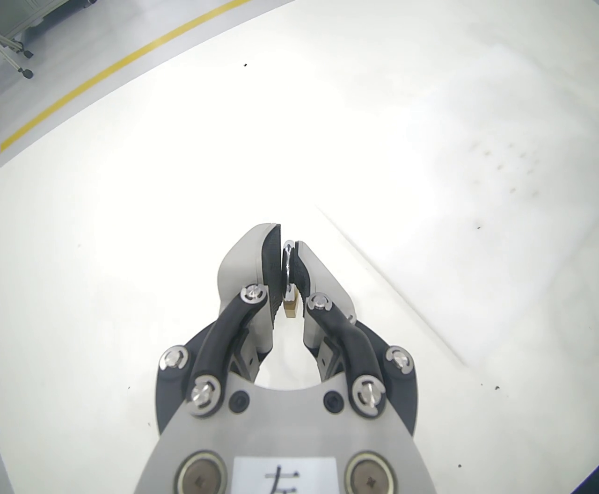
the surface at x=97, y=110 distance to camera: 0.254 m
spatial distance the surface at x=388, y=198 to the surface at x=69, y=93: 2.239 m
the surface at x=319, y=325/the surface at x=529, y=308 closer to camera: the surface at x=319, y=325
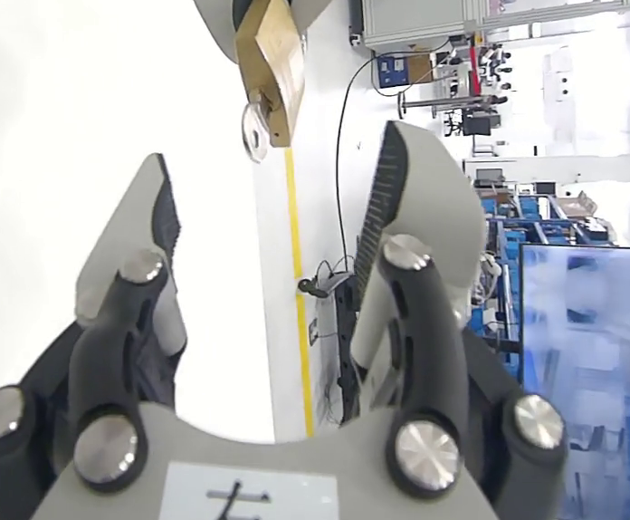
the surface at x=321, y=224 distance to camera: 2.720 m
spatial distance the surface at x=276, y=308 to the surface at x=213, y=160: 1.816 m
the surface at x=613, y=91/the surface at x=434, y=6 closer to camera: the surface at x=434, y=6
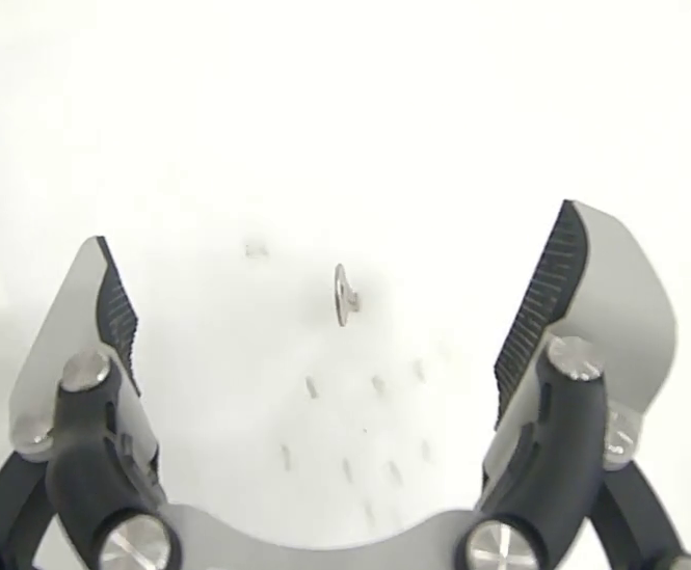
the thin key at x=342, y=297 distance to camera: 0.182 m
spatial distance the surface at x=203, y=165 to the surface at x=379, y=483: 0.128 m
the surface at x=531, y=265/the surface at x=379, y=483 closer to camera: the surface at x=379, y=483
